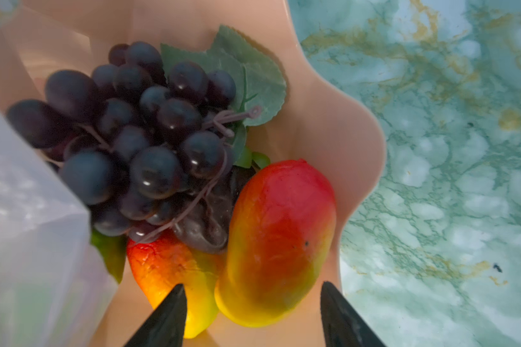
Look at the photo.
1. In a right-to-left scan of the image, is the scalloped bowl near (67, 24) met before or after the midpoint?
after
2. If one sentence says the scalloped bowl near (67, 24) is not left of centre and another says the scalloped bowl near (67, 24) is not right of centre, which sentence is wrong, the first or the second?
the first
